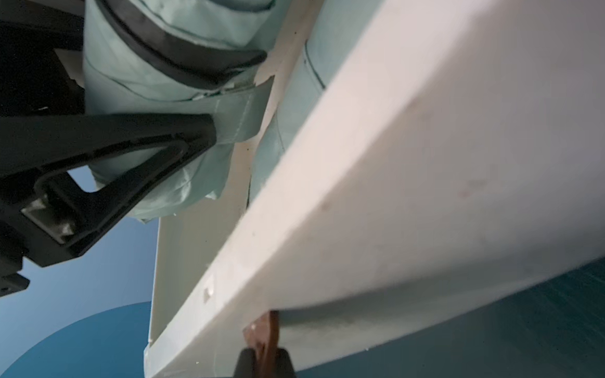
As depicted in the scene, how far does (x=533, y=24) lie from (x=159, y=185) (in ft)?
0.428

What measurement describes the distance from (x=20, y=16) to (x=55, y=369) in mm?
781

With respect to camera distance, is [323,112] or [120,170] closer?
[323,112]

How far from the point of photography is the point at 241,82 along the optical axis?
12.6 cm

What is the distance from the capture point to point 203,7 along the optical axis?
9.6 centimetres

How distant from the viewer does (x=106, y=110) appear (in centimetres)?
12.1

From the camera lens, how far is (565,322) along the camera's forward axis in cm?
15.5

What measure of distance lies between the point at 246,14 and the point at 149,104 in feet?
0.149

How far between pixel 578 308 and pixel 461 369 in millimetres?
60

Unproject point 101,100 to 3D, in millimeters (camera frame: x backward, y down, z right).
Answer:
(-121, -31, -76)

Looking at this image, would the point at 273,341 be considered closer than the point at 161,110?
Yes

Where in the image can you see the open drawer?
[454, 124]

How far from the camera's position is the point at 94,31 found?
109 millimetres

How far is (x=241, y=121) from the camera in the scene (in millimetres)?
143

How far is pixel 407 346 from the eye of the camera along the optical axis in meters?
0.218

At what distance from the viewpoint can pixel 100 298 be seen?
68.3cm

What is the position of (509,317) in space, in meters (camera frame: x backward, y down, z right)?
(-0.173, 0.053, 0.089)

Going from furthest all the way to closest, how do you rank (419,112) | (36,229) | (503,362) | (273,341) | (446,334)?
(446,334), (503,362), (36,229), (273,341), (419,112)
